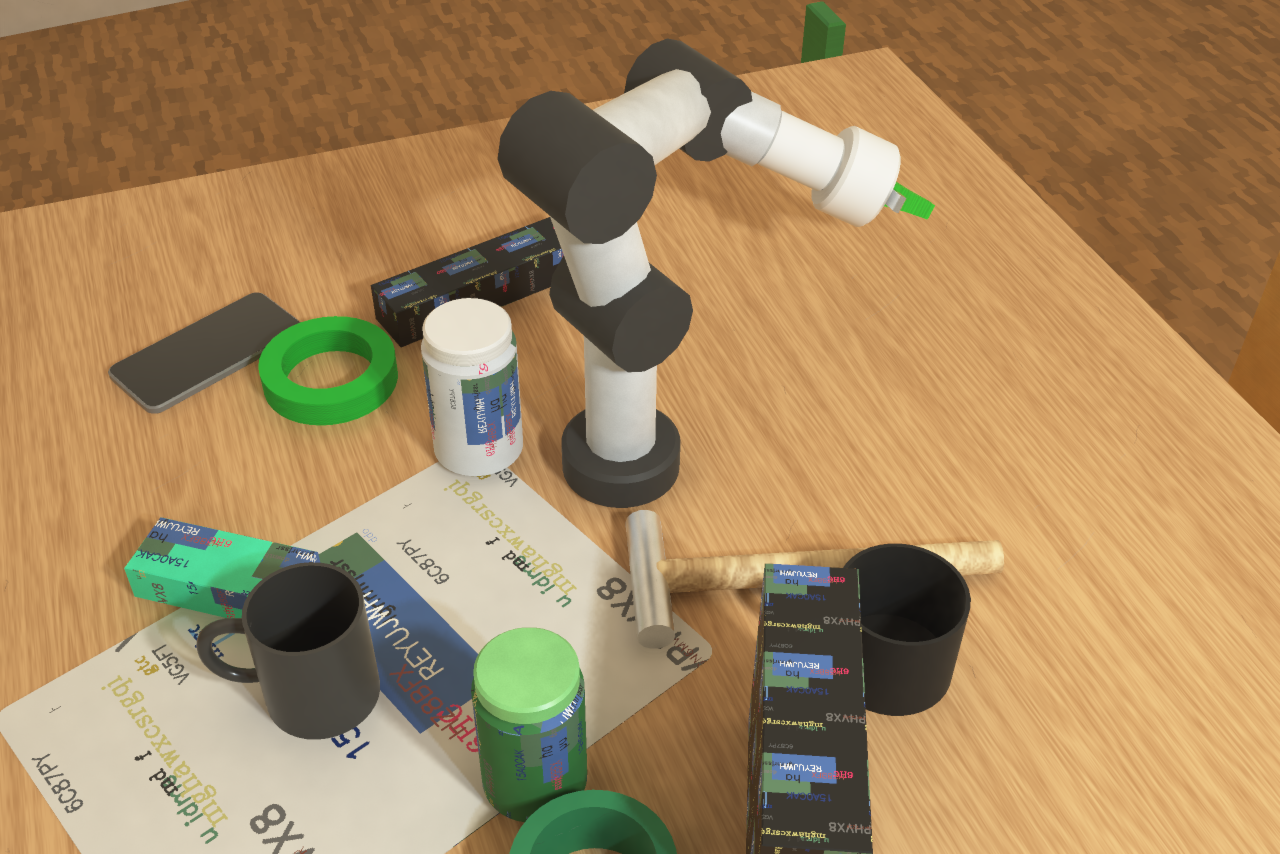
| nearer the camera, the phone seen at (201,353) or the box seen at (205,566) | The box. |
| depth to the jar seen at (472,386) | 106 cm. |
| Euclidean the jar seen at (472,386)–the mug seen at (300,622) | 21 cm. |
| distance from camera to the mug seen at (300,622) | 97 cm. |
